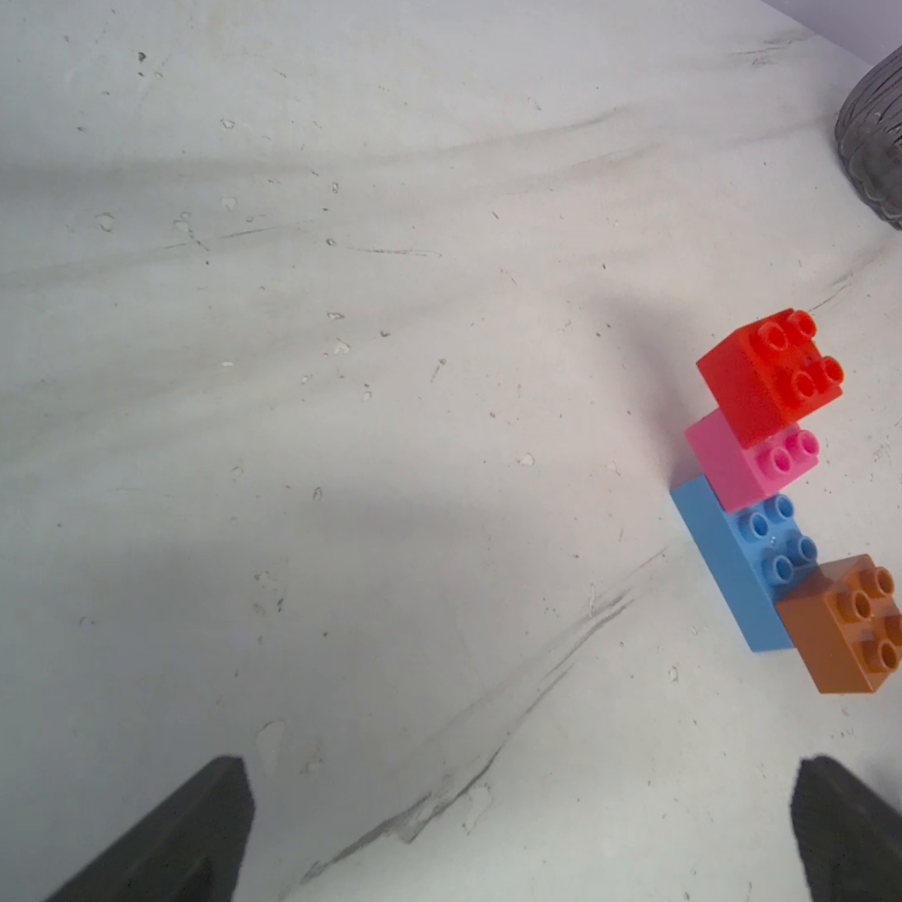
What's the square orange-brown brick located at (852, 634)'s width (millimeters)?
36
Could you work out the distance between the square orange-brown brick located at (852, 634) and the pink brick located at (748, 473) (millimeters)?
57
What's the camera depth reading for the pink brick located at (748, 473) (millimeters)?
180
